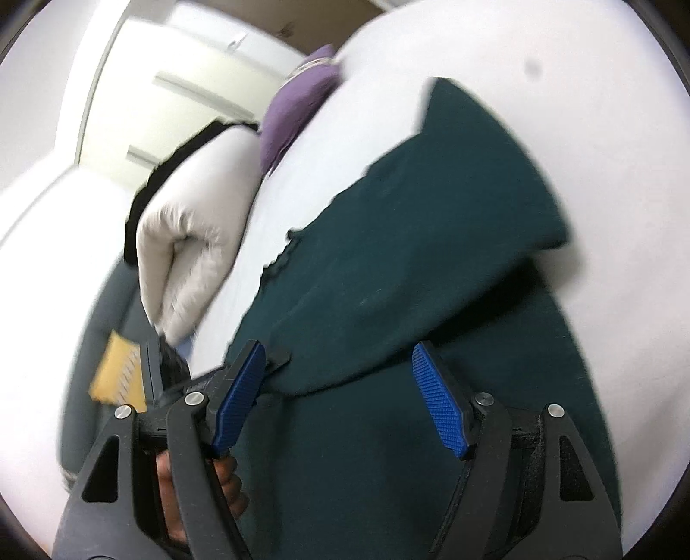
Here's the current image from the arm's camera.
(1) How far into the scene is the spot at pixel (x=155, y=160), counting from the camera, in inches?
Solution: 76.0 in
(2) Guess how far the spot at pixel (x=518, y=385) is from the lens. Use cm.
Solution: 10.5 cm
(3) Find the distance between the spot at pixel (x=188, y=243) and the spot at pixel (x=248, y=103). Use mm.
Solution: 1774 mm
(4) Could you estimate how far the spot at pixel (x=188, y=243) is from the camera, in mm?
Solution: 882 mm
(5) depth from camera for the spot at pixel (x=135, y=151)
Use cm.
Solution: 178.3 cm
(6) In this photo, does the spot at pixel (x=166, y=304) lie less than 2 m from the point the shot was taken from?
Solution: yes
